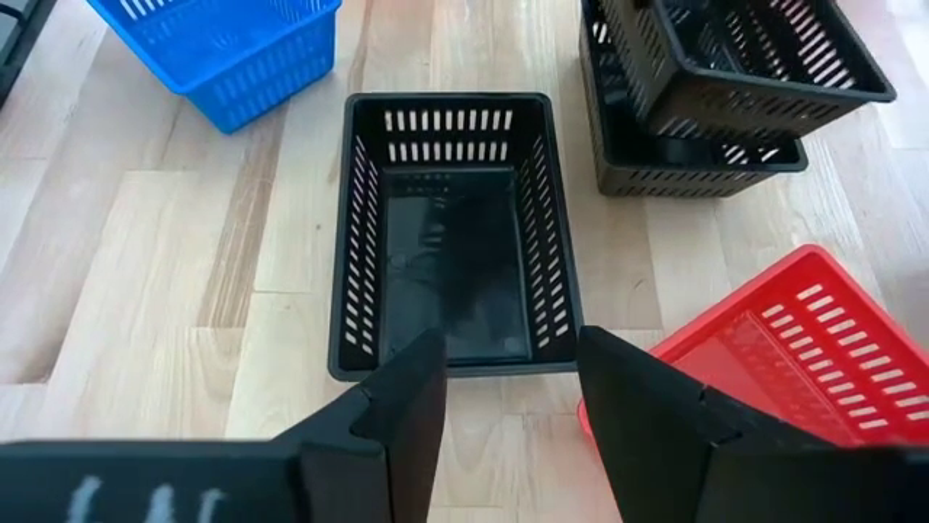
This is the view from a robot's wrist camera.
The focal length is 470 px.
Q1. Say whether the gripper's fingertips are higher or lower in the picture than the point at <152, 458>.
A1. higher

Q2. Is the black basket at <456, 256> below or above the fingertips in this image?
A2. above

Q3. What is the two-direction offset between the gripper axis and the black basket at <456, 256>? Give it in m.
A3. 0.017 metres to the left, then 0.036 metres down

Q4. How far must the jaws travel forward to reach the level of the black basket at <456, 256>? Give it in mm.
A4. 164 millimetres

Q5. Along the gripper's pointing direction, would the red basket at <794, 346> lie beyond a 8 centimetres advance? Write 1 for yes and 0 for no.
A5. 1

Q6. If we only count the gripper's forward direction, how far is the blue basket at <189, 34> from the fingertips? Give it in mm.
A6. 273 millimetres

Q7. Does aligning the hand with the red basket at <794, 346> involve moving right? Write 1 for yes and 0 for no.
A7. 1

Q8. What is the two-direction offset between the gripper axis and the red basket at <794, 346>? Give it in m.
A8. 0.166 metres to the right, then 0.074 metres down

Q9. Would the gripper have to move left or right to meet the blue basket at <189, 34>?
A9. left

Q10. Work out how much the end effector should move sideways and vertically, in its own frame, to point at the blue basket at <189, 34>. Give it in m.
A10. 0.210 metres to the left, then 0.093 metres up

